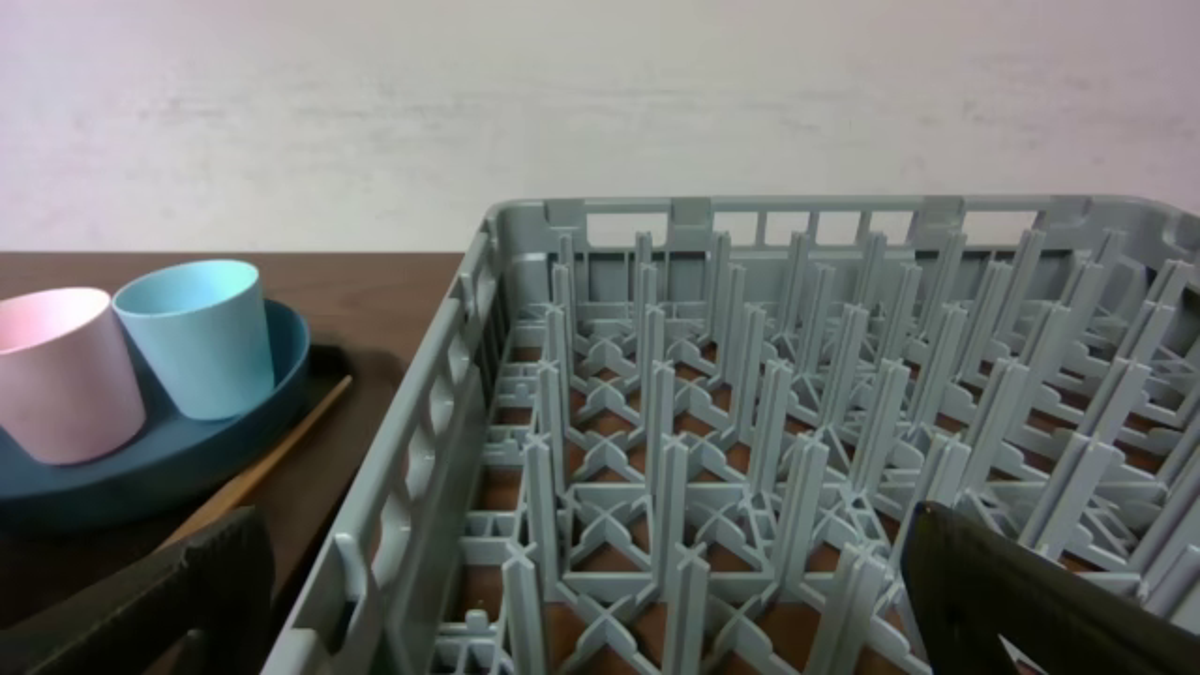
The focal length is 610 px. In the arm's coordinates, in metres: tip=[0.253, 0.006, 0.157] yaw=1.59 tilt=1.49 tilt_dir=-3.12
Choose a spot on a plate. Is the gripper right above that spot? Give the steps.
Plate: pixel (184, 452)
Where the gripper would land: below the picture
Gap right in the picture: about -0.212 m
Gap up in the picture: about 0.170 m
Picture right, in the arm's axes = (cos(yaw), sin(yaw)) = (cos(1.59), sin(1.59)) = (-0.019, 1.000)
Picture up, in the arm's axes = (-sin(yaw), cos(yaw)) = (-1.000, -0.019)
Move = gap right * picture right + gap up * picture up = -0.212 * (-0.019, 1.000) + 0.170 * (-1.000, -0.019) = (-0.166, -0.215) m
Goal = tip + move = (0.253, 0.006) + (-0.166, -0.215) = (0.087, -0.209) m
Length of the move = sqrt((-0.166)^2 + (-0.215)^2) = 0.272 m
Lined up (within 0.02 m)? 0.272 >= 0.02, so no
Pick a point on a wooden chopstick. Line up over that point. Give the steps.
Wooden chopstick: pixel (239, 486)
Where the gripper would land: below the picture
Gap right in the picture: about -0.202 m
Gap up in the picture: about 0.182 m
Picture right, in the arm's axes = (cos(yaw), sin(yaw)) = (cos(1.59), sin(1.59)) = (-0.019, 1.000)
Picture up, in the arm's axes = (-sin(yaw), cos(yaw)) = (-1.000, -0.019)
Move = gap right * picture right + gap up * picture up = -0.202 * (-0.019, 1.000) + 0.182 * (-1.000, -0.019) = (-0.178, -0.205) m
Goal = tip + move = (0.253, 0.006) + (-0.178, -0.205) = (0.075, -0.199) m
Length of the move = sqrt((-0.178)^2 + (-0.205)^2) = 0.271 m
Lined up to begin with (within 0.02 m)? 0.271 >= 0.02, so no
